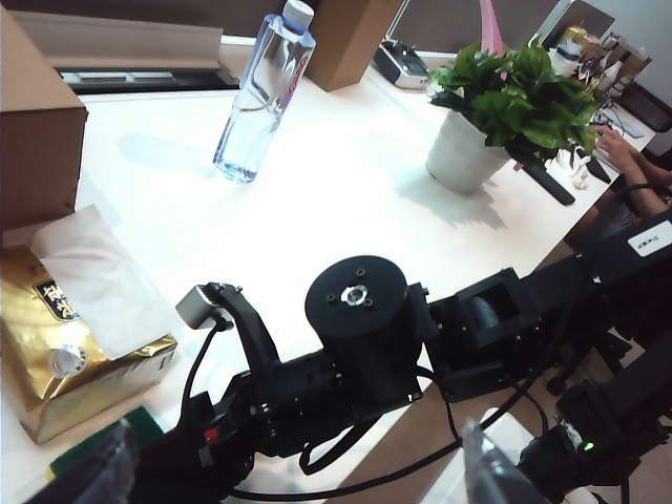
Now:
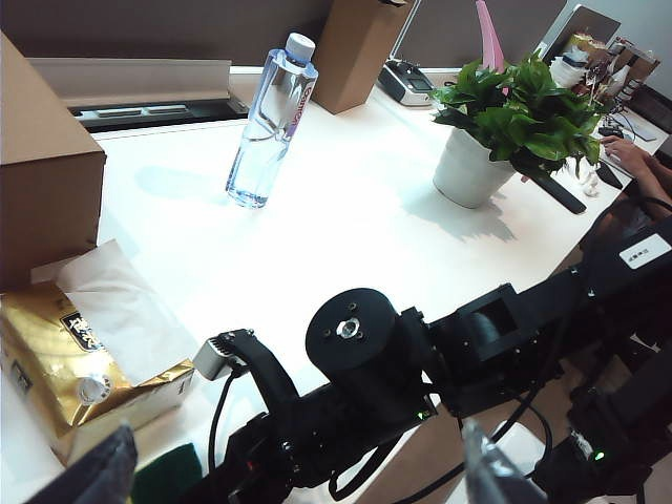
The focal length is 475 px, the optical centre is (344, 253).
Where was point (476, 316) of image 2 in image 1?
[475, 301]
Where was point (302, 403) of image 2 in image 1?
moved
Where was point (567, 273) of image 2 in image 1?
[569, 259]
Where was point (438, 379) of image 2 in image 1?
[437, 360]
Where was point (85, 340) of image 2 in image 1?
[60, 309]
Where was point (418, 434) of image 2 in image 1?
[405, 417]
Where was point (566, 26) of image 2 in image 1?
[562, 18]
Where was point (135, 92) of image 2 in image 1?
[120, 56]
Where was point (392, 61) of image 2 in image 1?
[387, 41]
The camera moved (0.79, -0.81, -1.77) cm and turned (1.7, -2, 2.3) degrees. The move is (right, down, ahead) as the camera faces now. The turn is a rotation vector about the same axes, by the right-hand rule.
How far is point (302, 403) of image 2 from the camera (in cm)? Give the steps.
Same point in image 1: it moved, so can't triangulate
Depth: about 35.1 cm
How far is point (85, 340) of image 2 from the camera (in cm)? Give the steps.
Same point in image 1: (60, 309)
Lens distortion: small
Corrected for the turn = (60, 309) rotated by (-1.7, 2, -2.3) degrees = (84, 333)
Disparity in y = 333 - 340 = -7 px, too small to triangulate
Depth: about 36.5 cm
